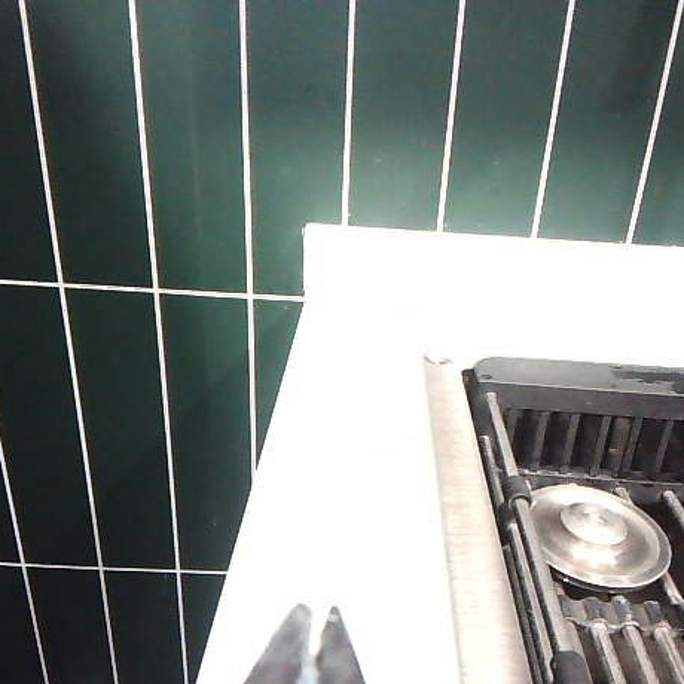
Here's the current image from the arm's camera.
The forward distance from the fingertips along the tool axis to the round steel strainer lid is 21.6cm.
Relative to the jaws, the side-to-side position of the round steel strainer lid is 12.9cm right.
